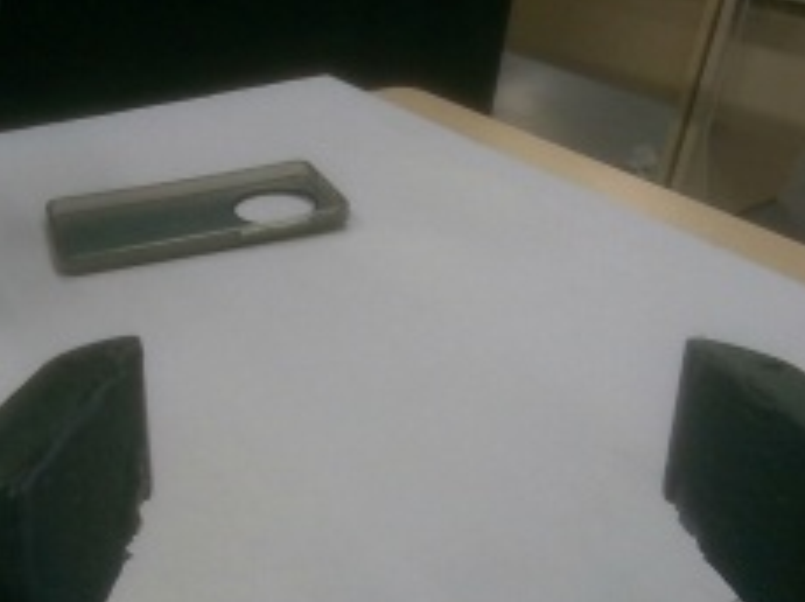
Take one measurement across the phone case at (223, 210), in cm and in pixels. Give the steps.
Real size ≈ 16.9 cm
Endpoints: (51, 239), (338, 192)
Apparent size = sqrt((338 - 51)^2 + (239 - 192)^2) = 291 px
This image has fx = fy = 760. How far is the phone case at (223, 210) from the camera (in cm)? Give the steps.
Distance = focal length * real size / apparent size = 760 * 16.9 / 291 = 44.1 cm
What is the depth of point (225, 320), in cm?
36.2
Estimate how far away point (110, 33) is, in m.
1.134
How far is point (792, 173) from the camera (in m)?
2.151
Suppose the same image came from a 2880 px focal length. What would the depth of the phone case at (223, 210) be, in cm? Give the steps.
Distance = focal length * real size / apparent size = 2880 * 16.9 / 291 = 167.3 cm
